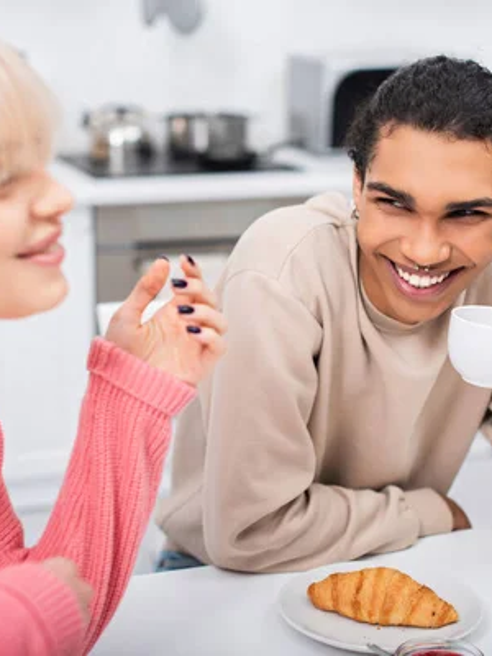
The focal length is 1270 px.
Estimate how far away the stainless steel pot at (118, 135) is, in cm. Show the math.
Opposite edges: (89, 147), (154, 147)
Actual size: about 18.0 cm
Apparent size = 154 - 89 = 65 px
Depth = focal length * actual size / apparent size = 1270 * 18.0 / 65 = 351.7 cm
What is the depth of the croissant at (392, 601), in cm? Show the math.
Opposite edges: (308, 597), (451, 604)
Actual size: about 14.1 cm
Apparent size = sqrt((451 - 308)^2 + (604 - 597)^2) = 143 px
Depth = focal length * actual size / apparent size = 1270 * 14.1 / 143 = 125.2 cm
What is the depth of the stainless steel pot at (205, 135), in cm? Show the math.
Opposite edges: (167, 138), (247, 138)
Actual size: about 22.4 cm
Apparent size = 247 - 167 = 80 px
Depth = focal length * actual size / apparent size = 1270 * 22.4 / 80 = 355.6 cm
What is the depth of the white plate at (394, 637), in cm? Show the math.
Opposite edges: (278, 598), (481, 624)
Actual size: about 20.0 cm
Apparent size = sqrt((481 - 278)^2 + (624 - 598)^2) = 205 px
Depth = focal length * actual size / apparent size = 1270 * 20.0 / 205 = 123.9 cm
